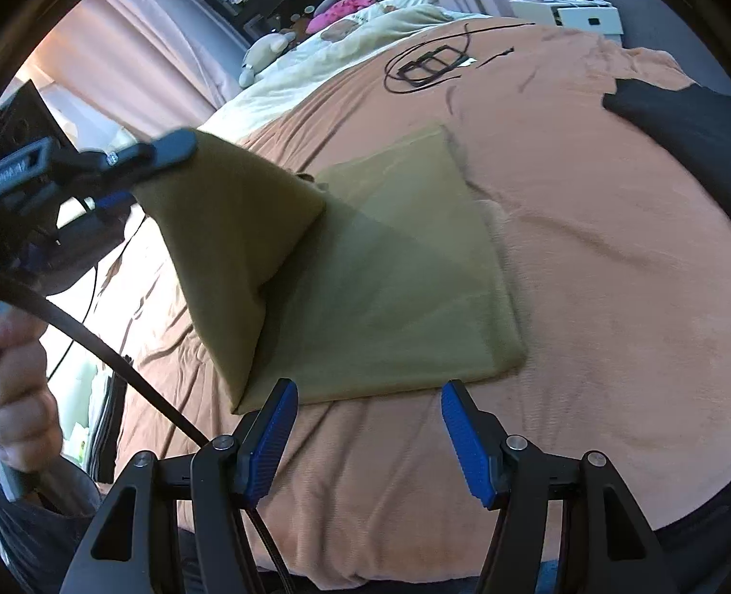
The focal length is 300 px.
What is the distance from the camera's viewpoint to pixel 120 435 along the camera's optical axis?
0.510 meters

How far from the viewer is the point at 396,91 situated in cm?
46.7

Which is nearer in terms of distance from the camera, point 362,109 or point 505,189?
point 505,189

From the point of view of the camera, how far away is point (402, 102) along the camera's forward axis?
17.16 inches

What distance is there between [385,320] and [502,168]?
7.62 inches

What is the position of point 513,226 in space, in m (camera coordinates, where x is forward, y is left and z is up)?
(0.236, -0.126, 0.061)

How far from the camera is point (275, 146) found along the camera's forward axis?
0.633m

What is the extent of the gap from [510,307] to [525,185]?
0.410 feet

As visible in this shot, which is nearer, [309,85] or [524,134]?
[524,134]

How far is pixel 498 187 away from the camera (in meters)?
0.261

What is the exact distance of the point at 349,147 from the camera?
44.3 centimetres

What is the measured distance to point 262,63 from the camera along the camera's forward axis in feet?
3.777

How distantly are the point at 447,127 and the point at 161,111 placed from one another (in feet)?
5.518

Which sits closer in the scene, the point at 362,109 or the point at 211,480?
the point at 211,480

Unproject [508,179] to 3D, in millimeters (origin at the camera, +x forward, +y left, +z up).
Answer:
(259, -137, 115)

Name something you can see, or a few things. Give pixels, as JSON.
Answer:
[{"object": "brown bed", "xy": [613, 283]}, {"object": "olive garment", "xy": [397, 293]}]

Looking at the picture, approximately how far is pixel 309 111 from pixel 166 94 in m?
1.216

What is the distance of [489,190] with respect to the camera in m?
0.265
